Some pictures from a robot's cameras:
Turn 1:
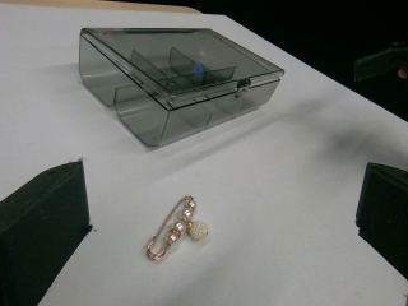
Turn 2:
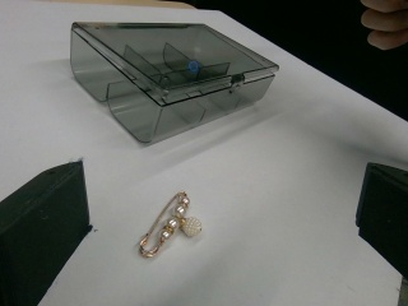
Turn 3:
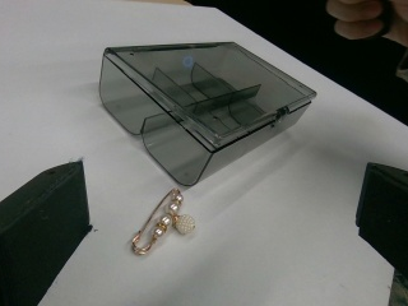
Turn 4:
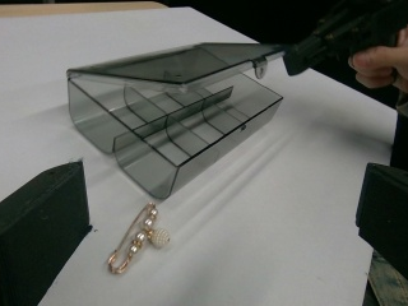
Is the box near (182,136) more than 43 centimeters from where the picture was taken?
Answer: no
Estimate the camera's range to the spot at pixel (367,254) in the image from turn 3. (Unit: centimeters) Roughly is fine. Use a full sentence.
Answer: The depth at the spot at pixel (367,254) in the image from turn 3 is 23 centimeters.
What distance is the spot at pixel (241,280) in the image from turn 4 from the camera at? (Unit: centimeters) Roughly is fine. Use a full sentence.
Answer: The distance between the lens and the spot at pixel (241,280) in the image from turn 4 is 19 centimeters.
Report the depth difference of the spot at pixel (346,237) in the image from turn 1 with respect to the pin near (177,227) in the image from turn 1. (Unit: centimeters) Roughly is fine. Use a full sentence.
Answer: The extra depth of the spot at pixel (346,237) in the image from turn 1 over the pin near (177,227) in the image from turn 1 is 6 centimeters.
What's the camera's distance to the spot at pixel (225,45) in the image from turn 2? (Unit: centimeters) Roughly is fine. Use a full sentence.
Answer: Measured from the camera, the spot at pixel (225,45) in the image from turn 2 is 34 centimeters away.
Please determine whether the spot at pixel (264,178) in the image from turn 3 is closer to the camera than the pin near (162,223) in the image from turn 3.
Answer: no
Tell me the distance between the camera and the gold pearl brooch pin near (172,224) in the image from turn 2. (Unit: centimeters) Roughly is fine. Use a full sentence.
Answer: The picture puts the gold pearl brooch pin near (172,224) in the image from turn 2 at a depth of 17 centimeters.
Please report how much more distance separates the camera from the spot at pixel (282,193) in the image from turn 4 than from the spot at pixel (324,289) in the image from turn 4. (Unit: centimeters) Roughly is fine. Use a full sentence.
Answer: The depth gap between the spot at pixel (324,289) in the image from turn 4 and the farther spot at pixel (282,193) in the image from turn 4 is 6 centimeters.
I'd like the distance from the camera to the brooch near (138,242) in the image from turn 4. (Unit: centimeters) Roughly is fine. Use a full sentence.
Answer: The brooch near (138,242) in the image from turn 4 has a depth from the camera of 18 centimeters.
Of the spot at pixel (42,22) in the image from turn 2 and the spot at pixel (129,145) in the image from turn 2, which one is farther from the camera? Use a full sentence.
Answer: From the camera's viewpoint, the farther of the spot at pixel (129,145) in the image from turn 2 and the spot at pixel (42,22) in the image from turn 2 is the spot at pixel (42,22) in the image from turn 2.
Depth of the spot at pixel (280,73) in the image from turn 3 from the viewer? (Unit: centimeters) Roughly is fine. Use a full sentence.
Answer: The spot at pixel (280,73) in the image from turn 3 has a depth from the camera of 32 centimeters.
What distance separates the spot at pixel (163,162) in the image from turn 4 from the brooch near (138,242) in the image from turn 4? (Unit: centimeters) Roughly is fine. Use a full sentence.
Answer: The vector from the spot at pixel (163,162) in the image from turn 4 to the brooch near (138,242) in the image from turn 4 has a length of 5 centimeters.
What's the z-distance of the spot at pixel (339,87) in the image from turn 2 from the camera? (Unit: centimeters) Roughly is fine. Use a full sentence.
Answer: The depth of the spot at pixel (339,87) in the image from turn 2 is 53 centimeters.
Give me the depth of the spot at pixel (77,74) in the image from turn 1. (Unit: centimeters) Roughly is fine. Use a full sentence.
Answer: Along the camera's viewing axis, the spot at pixel (77,74) in the image from turn 1 is 28 centimeters out.
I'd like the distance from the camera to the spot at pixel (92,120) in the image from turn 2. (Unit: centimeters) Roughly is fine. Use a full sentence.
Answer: Measured from the camera, the spot at pixel (92,120) in the image from turn 2 is 23 centimeters away.
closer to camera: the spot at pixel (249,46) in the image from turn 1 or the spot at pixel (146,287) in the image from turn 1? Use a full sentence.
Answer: Of the spot at pixel (249,46) in the image from turn 1 and the spot at pixel (146,287) in the image from turn 1, the shallower in depth is the spot at pixel (146,287) in the image from turn 1.
